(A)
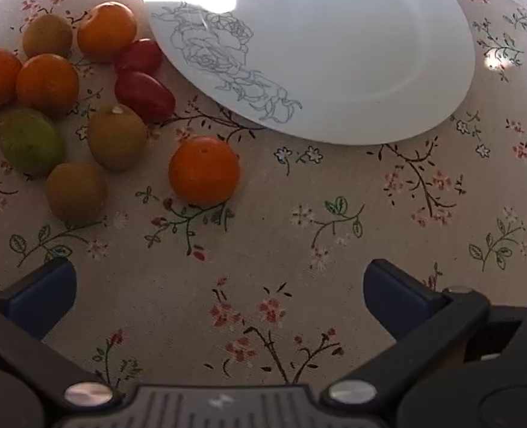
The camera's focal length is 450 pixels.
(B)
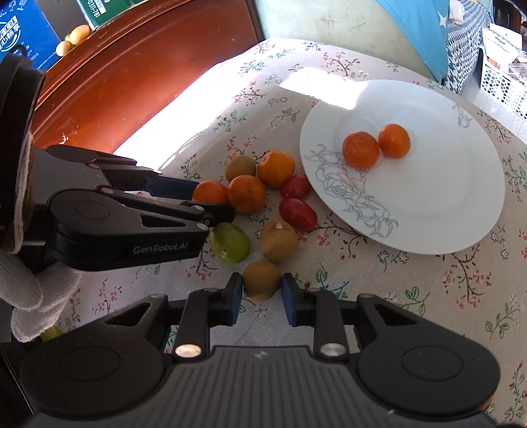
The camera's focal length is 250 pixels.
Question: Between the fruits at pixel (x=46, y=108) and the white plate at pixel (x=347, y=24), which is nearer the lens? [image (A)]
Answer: It looks like the fruits is nearer.

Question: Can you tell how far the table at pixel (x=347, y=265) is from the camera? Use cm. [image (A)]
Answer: It's about 20 centimetres away.

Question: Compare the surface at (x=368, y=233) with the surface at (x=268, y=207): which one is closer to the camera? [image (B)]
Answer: Looks like the surface at (x=368, y=233).

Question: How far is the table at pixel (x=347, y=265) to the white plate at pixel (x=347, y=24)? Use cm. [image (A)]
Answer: Roughly 15 centimetres in a straight line.

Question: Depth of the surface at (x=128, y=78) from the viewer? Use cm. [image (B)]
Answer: 27 centimetres or so.

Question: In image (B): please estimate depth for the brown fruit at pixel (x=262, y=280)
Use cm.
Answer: It's about 14 centimetres away.

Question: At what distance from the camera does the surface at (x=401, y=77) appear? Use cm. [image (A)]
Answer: I'd estimate 24 centimetres.

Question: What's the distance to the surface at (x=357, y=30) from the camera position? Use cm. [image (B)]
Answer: Approximately 25 centimetres.

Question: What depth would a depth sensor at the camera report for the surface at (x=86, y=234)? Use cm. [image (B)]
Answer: Depth: 8 centimetres.

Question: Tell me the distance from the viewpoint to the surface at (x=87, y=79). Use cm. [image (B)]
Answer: Roughly 22 centimetres.

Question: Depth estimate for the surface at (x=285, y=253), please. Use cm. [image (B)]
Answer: It's roughly 16 centimetres from the lens.

